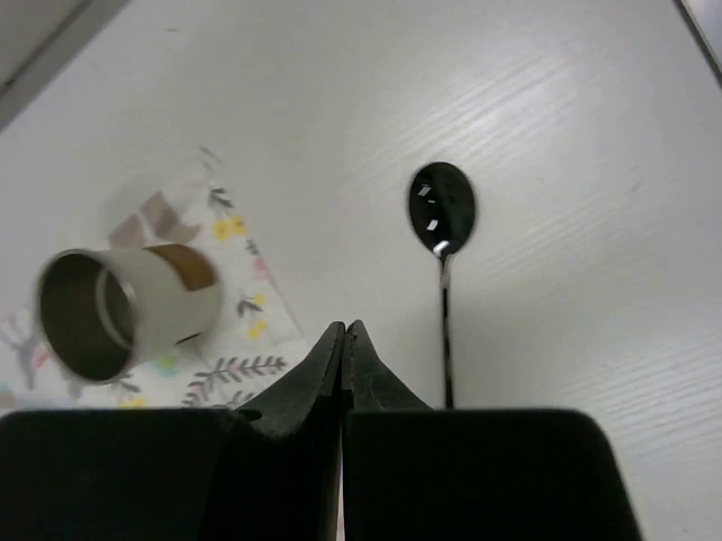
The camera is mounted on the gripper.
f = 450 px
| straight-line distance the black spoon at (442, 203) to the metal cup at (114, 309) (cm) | 22 |
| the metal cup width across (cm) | 6 |
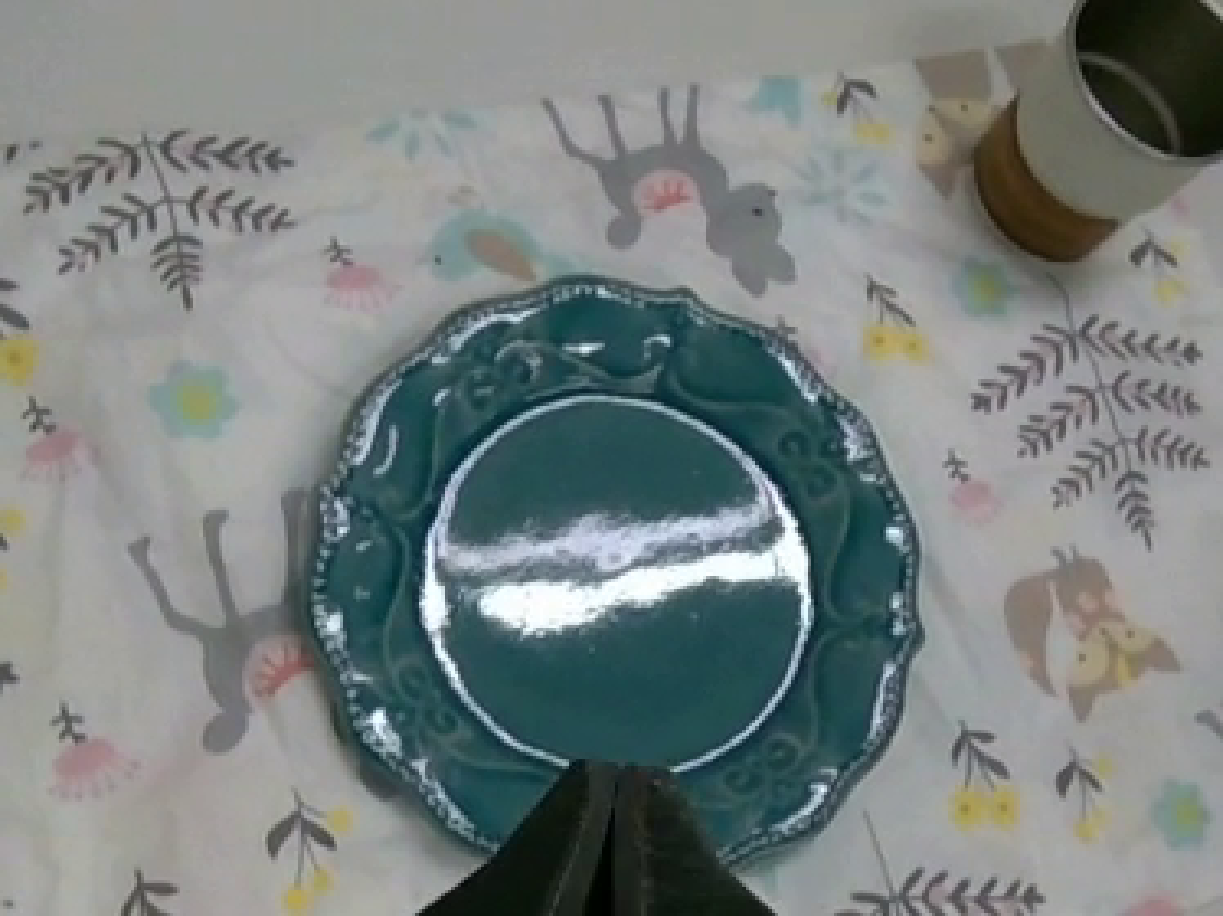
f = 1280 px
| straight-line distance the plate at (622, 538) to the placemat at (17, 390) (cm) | 20 |
